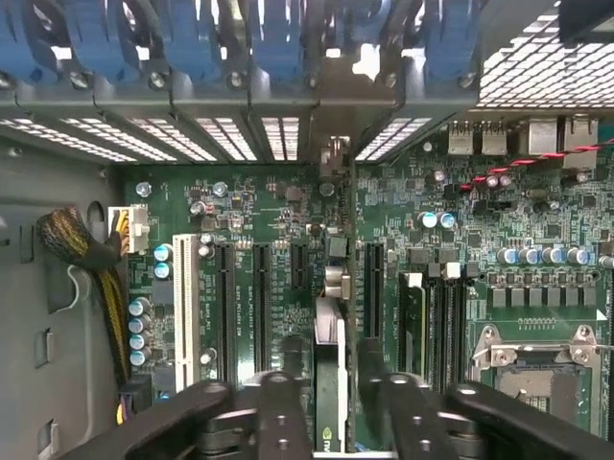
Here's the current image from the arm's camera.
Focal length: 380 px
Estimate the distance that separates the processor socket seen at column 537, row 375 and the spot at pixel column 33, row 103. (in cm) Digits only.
26
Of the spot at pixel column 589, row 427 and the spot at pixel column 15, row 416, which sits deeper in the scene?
spot at pixel column 589, row 427
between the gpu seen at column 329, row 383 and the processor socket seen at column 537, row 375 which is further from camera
processor socket
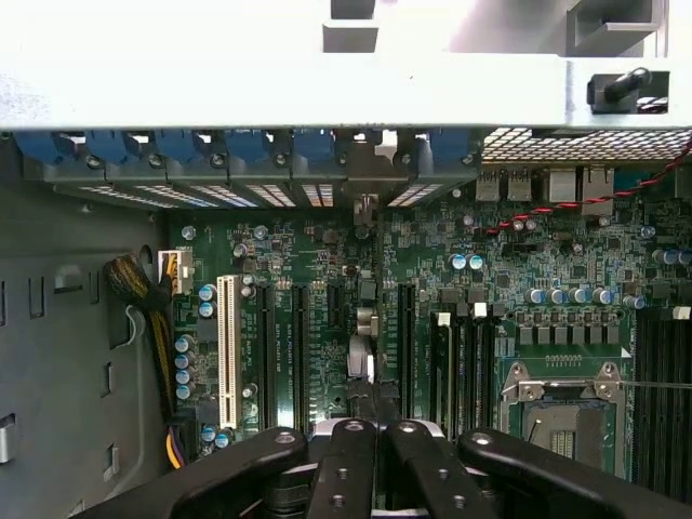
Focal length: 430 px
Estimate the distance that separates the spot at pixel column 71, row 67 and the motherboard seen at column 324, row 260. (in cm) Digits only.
17
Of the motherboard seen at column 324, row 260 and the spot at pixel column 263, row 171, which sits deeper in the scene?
motherboard seen at column 324, row 260
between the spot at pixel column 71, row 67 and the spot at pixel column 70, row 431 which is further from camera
spot at pixel column 70, row 431
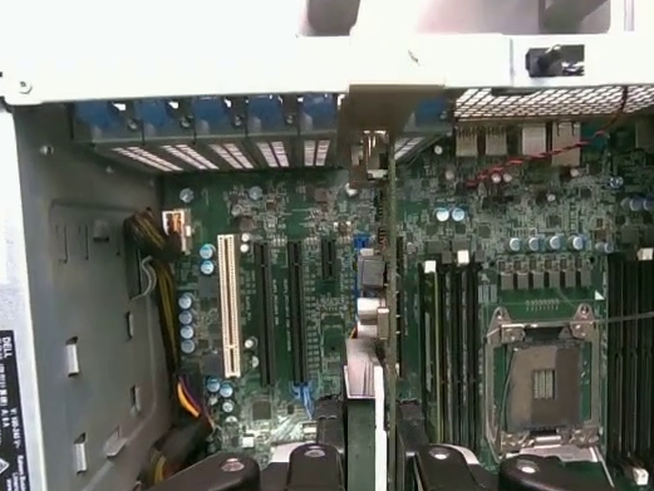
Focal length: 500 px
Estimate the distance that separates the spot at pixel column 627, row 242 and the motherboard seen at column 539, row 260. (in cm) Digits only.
6
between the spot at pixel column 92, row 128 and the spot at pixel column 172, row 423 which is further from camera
spot at pixel column 172, row 423
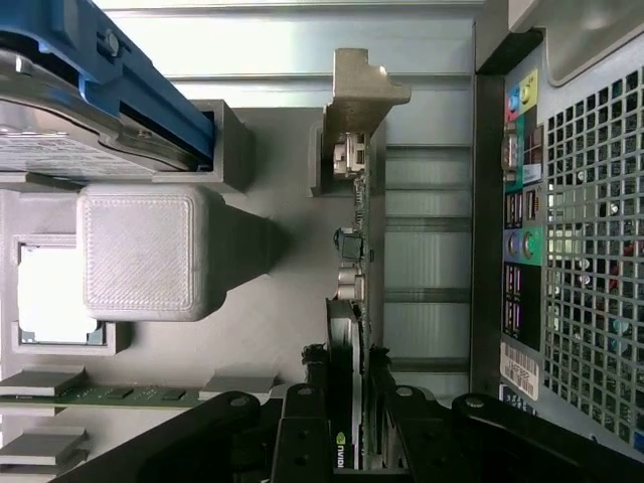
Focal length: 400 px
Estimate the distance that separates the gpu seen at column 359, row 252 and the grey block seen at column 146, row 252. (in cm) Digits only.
9
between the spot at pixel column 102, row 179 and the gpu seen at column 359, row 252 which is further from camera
spot at pixel column 102, row 179
